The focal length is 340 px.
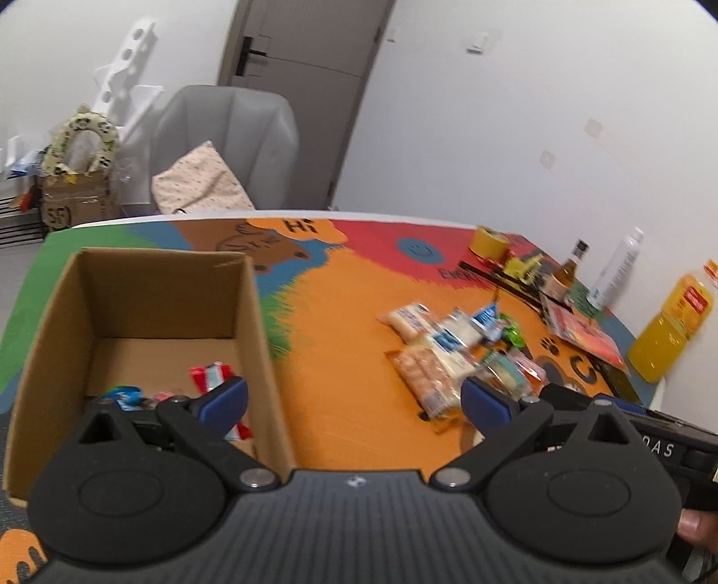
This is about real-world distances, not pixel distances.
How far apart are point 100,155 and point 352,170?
145.9cm

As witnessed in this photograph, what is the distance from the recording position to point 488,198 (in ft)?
3.701

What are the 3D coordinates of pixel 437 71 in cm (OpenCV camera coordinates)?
(38.0, -106.2, 124.9)

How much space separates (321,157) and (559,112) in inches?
59.69

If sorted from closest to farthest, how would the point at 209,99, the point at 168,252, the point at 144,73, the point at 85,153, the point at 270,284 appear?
the point at 168,252 → the point at 270,284 → the point at 209,99 → the point at 85,153 → the point at 144,73

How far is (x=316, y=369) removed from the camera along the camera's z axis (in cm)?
32.8

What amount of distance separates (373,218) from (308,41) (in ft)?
5.026

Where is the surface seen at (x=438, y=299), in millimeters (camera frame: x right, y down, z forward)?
(125, -2, 497)

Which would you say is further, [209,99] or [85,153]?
[85,153]

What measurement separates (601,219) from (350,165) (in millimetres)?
1564

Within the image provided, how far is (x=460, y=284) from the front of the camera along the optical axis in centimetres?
55.7

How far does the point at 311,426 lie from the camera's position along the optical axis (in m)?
0.275

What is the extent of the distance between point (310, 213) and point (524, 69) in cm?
99.4

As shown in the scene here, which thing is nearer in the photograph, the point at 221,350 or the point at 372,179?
the point at 221,350

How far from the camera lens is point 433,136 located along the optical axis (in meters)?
1.345

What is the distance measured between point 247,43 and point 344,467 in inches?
76.25

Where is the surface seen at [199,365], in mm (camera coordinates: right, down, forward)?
(-141, 58, 277)

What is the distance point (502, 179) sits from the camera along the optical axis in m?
1.062

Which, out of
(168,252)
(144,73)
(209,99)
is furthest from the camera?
(144,73)

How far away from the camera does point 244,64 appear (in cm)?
140.0

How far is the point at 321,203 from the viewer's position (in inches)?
87.92

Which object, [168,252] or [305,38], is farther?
[305,38]

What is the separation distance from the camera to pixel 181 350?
0.925 ft
